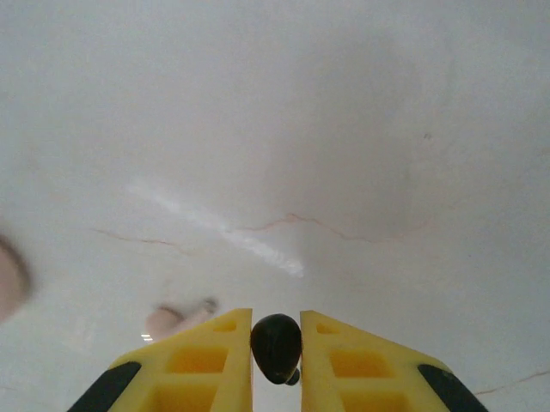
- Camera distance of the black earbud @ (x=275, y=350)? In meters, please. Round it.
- approximately 0.08 m
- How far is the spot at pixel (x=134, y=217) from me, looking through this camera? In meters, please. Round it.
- approximately 0.14 m
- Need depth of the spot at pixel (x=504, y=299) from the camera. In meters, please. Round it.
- approximately 0.12 m
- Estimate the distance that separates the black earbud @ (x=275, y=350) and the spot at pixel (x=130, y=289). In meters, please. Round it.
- approximately 0.10 m
